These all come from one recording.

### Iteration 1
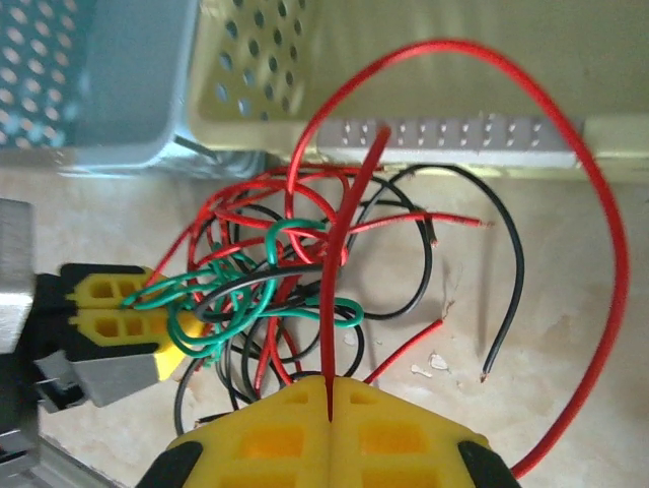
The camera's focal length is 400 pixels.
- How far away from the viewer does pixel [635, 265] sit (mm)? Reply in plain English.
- Pixel [635, 265] sits about 165 mm away.
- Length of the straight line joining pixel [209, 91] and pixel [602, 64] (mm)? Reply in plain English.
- The distance is about 173 mm.

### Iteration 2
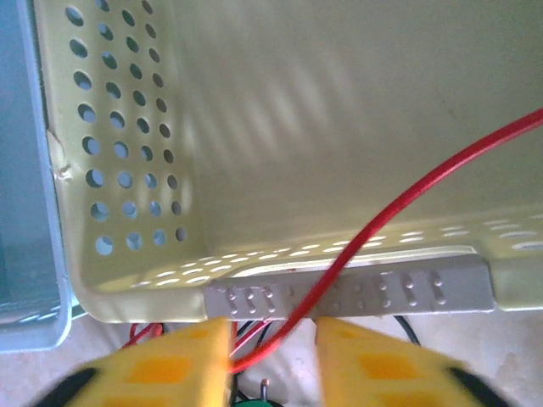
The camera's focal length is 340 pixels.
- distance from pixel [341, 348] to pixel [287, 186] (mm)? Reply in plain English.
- ~117 mm
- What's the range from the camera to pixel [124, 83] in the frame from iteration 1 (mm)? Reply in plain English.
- About 307 mm.
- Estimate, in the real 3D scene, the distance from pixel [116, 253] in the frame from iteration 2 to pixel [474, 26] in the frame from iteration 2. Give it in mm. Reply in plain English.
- Close to 185 mm.
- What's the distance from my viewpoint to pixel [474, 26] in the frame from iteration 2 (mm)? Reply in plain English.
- It's about 142 mm away.
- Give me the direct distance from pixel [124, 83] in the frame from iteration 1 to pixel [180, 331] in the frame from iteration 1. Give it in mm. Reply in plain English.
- About 222 mm.
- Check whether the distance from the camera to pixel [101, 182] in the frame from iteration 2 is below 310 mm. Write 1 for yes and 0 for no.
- 1
